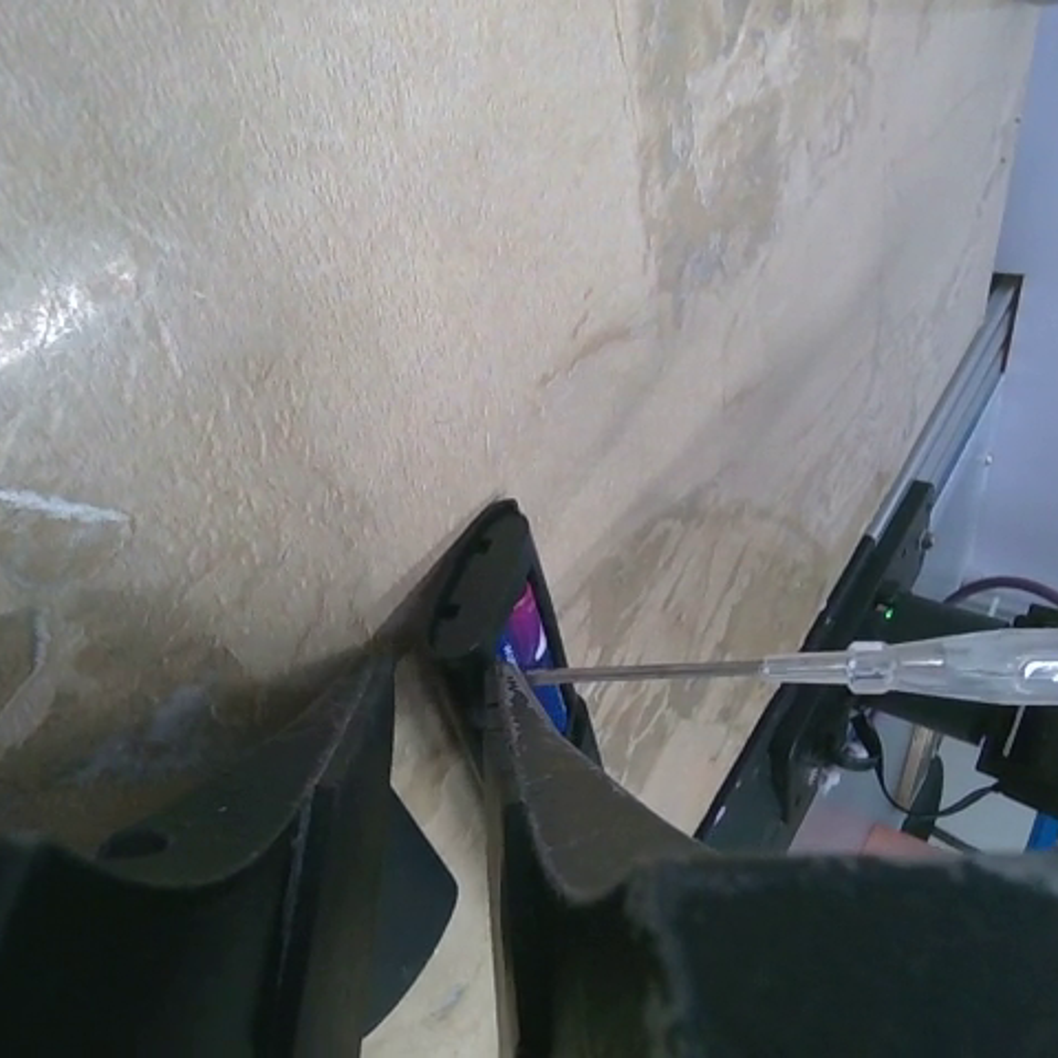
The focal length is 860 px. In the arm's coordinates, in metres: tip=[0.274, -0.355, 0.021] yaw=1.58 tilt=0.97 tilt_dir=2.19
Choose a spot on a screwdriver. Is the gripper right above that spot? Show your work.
Screwdriver: pixel (1006, 666)
Where the gripper would land: (436, 678)
Gap right in the picture ≈ 0.063 m
Gap up in the picture ≈ 0.002 m
Picture right, in the arm's axes = (cos(yaw), sin(yaw)) = (cos(1.58), sin(1.58)) = (-0.009, 1.000)
Picture up, in the arm's axes = (-sin(yaw), cos(yaw)) = (-1.000, -0.009)
Move = gap right * picture right + gap up * picture up = 0.063 * (-0.009, 1.000) + 0.002 * (-1.000, -0.009) = (-0.003, 0.063) m
Target = tip + move = (0.274, -0.355) + (-0.003, 0.063) = (0.271, -0.292) m
Length of the move = sqrt((-0.003)^2 + 0.063^2) = 0.063 m
Lined up (within 0.02 m)? 0.063 >= 0.02, so no
